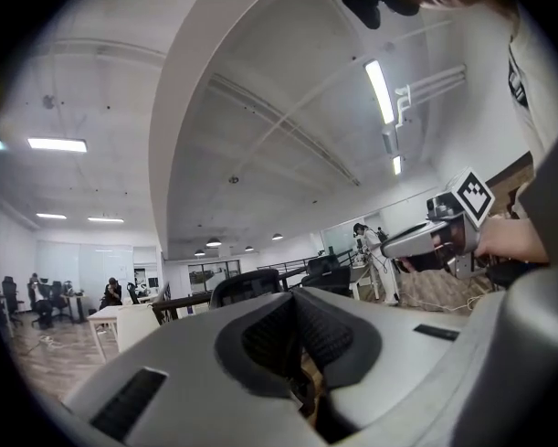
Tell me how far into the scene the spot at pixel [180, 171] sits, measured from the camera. 2.66 metres
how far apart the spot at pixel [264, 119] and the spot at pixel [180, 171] 2.19 metres
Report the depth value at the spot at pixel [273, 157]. 3.06 metres
